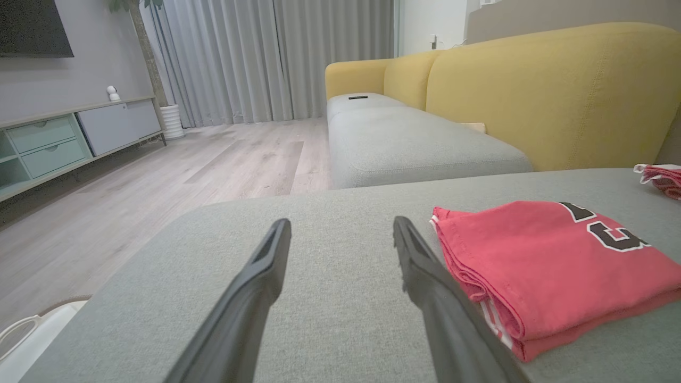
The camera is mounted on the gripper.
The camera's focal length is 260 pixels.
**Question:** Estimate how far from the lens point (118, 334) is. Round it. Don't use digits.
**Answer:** Twenty-five centimetres

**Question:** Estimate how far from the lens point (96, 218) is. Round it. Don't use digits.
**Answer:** One hundred thirty centimetres

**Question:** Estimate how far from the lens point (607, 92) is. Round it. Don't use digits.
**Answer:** Fifty-nine centimetres

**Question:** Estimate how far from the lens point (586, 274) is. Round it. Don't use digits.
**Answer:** Twenty-two centimetres

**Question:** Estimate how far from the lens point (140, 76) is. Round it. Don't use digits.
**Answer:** Two hundred eighty-three centimetres

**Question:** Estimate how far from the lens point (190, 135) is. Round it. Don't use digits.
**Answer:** Three hundred fifteen centimetres

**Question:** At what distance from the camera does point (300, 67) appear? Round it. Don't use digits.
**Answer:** Three hundred forty-eight centimetres

